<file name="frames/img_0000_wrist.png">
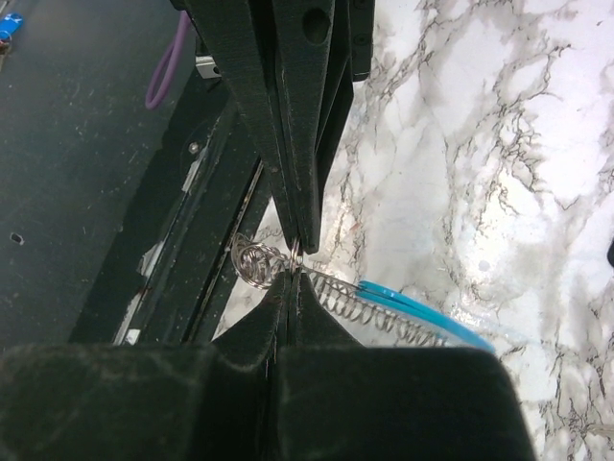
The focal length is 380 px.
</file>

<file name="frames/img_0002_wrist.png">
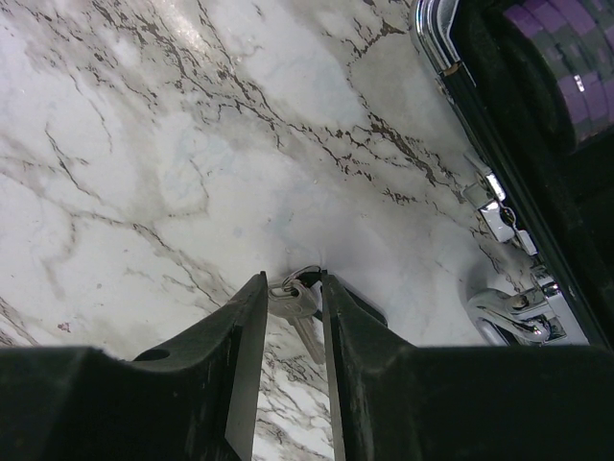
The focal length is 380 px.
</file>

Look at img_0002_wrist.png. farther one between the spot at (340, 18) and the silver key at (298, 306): the silver key at (298, 306)
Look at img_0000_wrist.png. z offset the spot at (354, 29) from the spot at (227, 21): 1.4 in
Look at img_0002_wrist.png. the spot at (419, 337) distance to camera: 6.7 in
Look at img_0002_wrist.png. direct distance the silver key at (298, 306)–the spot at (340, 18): 4.4 in
